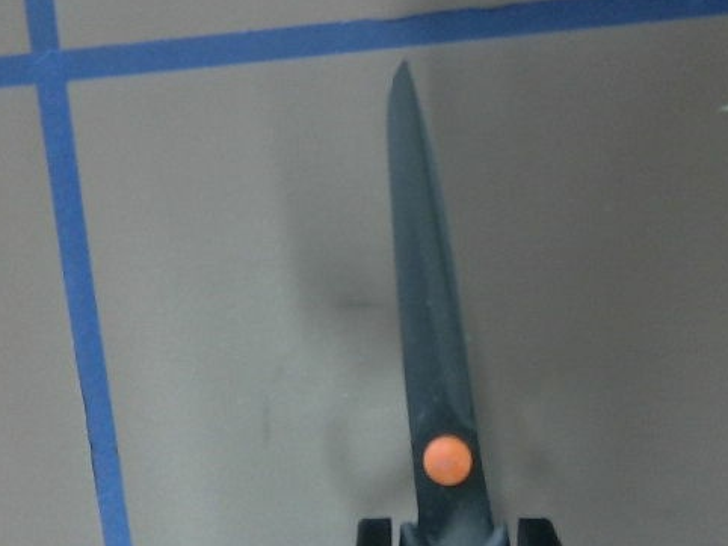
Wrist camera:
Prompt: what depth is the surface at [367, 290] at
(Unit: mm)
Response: Depth: 230 mm.

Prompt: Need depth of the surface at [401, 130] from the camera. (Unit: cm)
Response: The surface at [401, 130] sits about 20.3 cm away.

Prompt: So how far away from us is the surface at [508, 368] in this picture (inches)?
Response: It's about 9.0 in away.

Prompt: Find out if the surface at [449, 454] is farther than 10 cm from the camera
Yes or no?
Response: yes

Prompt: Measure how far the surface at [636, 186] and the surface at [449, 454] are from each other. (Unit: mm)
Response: Somewhere around 120 mm.

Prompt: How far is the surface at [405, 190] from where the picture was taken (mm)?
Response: That's 172 mm.

